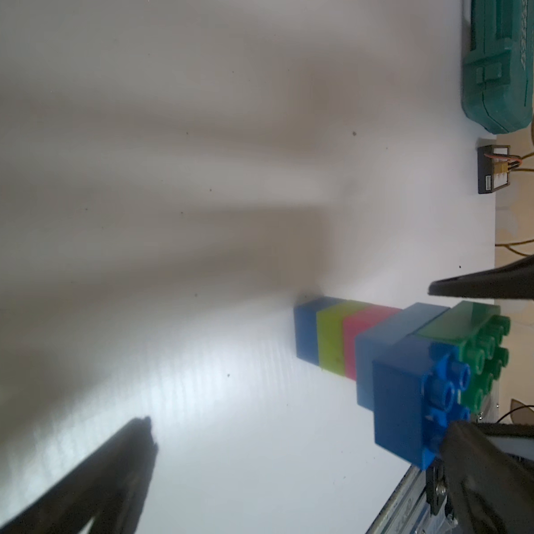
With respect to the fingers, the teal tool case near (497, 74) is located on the right.
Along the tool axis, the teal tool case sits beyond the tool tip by 35.3 cm.
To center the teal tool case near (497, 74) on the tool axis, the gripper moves 23.9 cm to the right and 11.8 cm up.
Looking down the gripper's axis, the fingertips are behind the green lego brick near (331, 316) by 7.4 cm.
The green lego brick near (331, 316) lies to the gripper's right.
